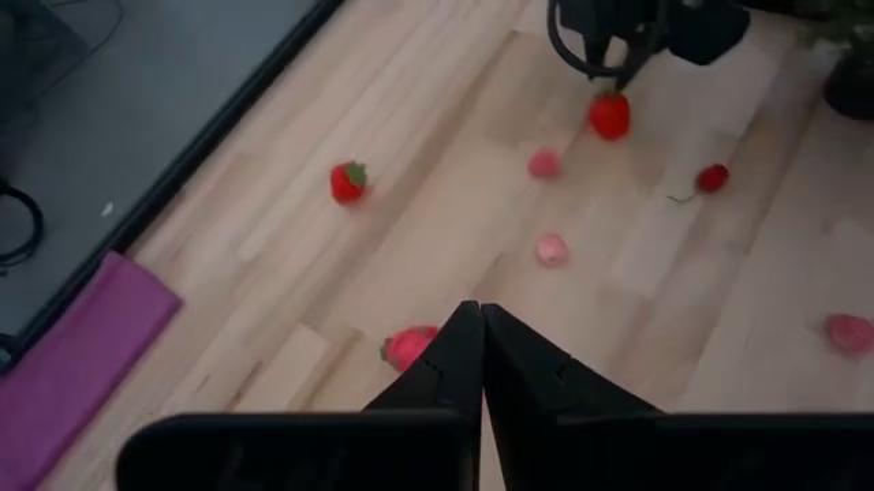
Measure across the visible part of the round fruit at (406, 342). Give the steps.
Actual span ≈ 4.1 cm
Edges: (388, 363), (421, 326)
Span in pixels = √((421 − 388)² + (363 − 326)²) = 50 px
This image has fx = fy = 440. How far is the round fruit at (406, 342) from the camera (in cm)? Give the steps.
Distance = focal length × actual span / span in pixels = 440 × 4.1 / 50 = 36.1 cm
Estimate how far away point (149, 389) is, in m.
0.439
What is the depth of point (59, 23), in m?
2.228
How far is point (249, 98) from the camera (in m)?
0.562
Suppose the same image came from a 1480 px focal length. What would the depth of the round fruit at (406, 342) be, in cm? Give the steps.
Distance = focal length × actual span / span in pixels = 1480 × 4.1 / 50 = 121.4 cm
